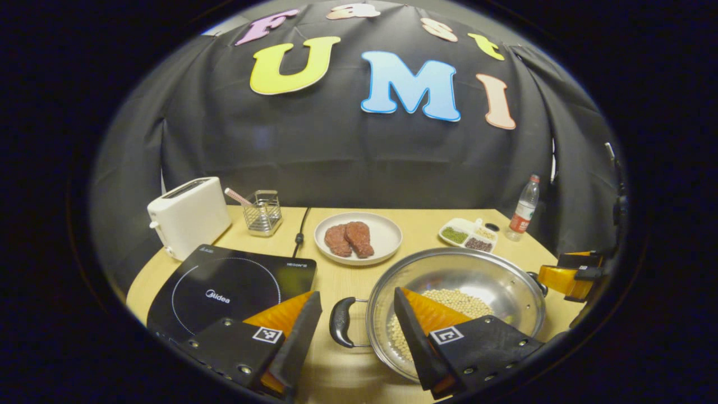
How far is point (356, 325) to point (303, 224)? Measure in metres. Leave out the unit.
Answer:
0.371
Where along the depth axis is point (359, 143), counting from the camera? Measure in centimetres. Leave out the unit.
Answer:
56.1
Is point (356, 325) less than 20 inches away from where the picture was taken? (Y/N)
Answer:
Y
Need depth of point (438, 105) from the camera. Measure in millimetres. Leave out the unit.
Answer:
495
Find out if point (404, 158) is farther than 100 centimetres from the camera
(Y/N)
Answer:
N
